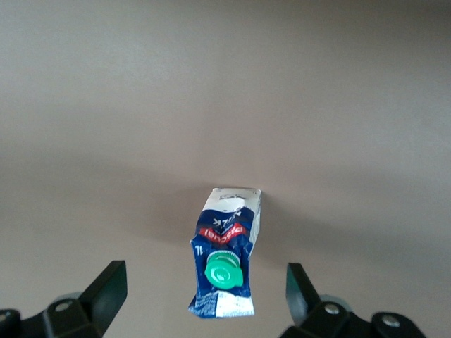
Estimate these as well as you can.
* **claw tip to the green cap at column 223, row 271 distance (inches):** 3.2
